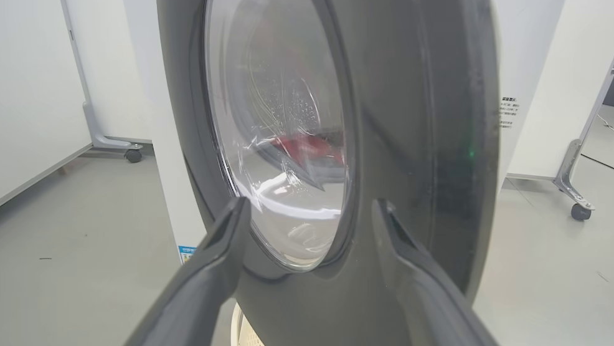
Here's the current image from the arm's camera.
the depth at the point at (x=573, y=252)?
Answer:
roughly 861mm
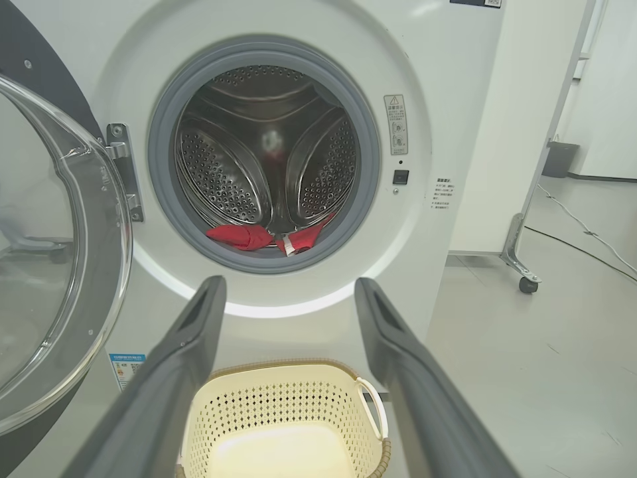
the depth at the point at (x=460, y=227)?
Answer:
roughly 1229mm
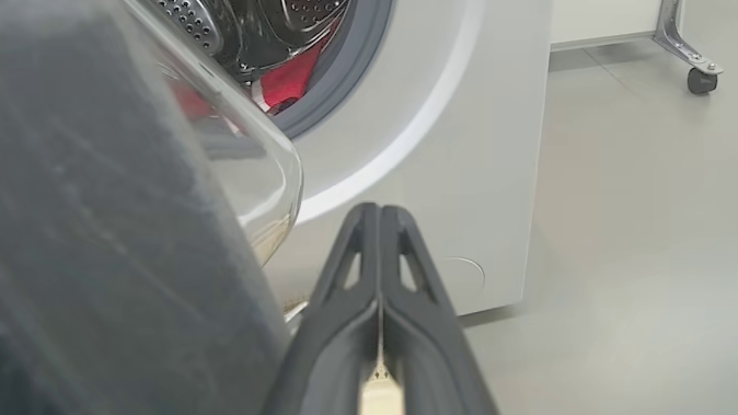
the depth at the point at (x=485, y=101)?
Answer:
roughly 473mm
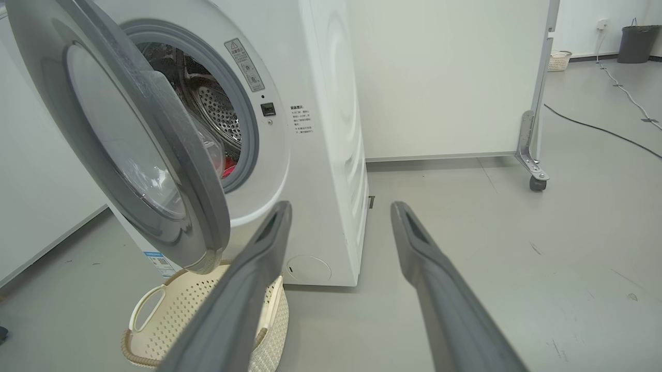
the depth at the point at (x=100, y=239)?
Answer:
roughly 1108mm
